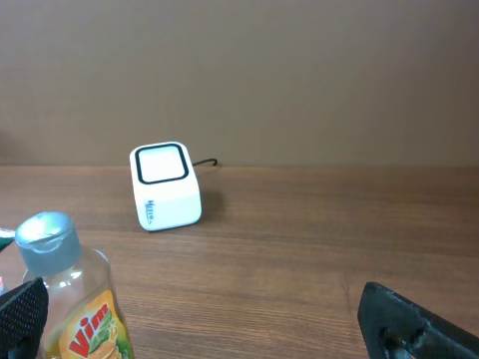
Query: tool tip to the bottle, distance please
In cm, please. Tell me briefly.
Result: Approximately 13cm.
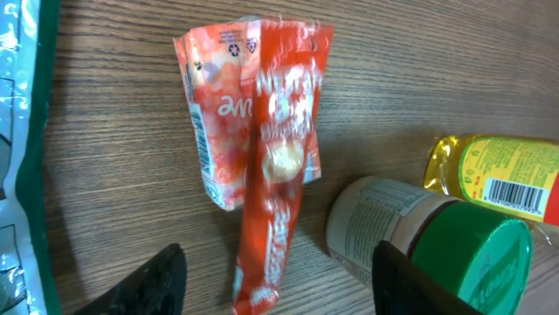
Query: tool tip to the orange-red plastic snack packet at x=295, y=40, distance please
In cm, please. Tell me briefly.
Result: Approximately 8cm.
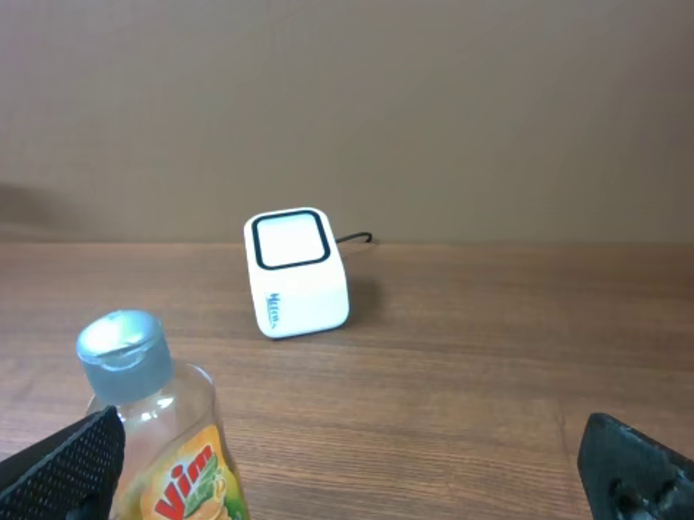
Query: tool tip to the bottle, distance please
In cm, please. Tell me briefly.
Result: Approximately 13cm.
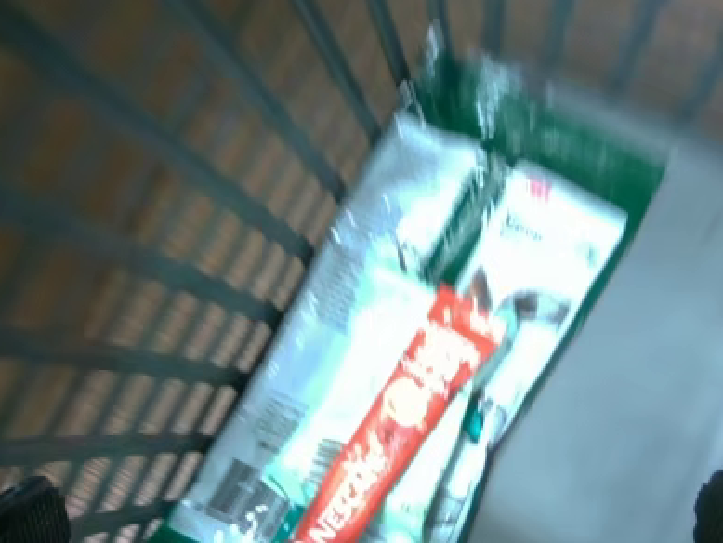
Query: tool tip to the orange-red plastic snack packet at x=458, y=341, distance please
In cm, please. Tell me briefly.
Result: Approximately 19cm.
